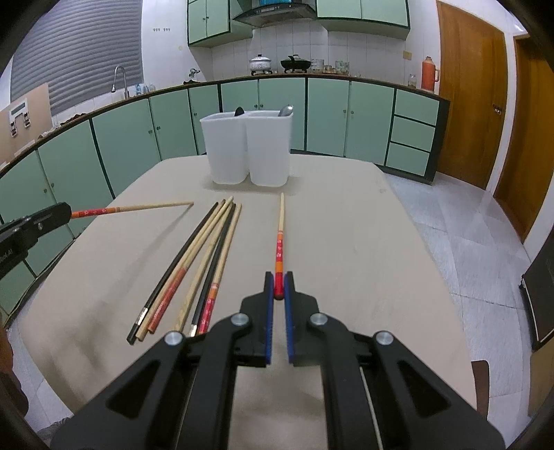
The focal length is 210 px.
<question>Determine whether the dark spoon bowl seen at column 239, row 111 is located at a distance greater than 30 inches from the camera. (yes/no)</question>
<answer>no</answer>
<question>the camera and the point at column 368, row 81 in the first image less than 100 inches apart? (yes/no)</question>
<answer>yes</answer>
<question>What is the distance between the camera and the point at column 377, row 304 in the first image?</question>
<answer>7.1 inches</answer>
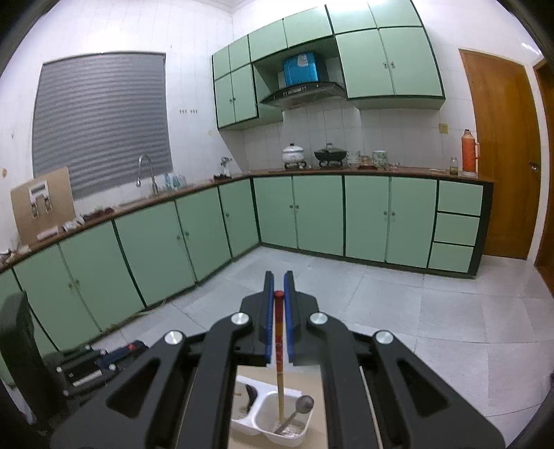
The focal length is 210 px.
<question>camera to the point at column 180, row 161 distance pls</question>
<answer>78.2 inches</answer>
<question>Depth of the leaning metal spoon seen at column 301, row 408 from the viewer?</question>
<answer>8.4 inches</answer>
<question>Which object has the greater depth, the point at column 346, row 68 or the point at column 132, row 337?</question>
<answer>the point at column 346, row 68</answer>
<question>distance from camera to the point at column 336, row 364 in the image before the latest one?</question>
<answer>2.0 inches</answer>
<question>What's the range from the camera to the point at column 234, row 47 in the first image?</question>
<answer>75.2 inches</answer>
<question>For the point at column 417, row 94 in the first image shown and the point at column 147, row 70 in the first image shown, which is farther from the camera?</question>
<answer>the point at column 147, row 70 in the first image shown</answer>
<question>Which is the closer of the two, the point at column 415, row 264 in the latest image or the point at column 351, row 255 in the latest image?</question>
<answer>the point at column 415, row 264 in the latest image</answer>
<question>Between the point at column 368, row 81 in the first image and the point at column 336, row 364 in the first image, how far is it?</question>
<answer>72.0 inches</answer>
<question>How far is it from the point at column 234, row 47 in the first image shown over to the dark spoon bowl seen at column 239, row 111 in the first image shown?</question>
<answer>103.2 inches</answer>
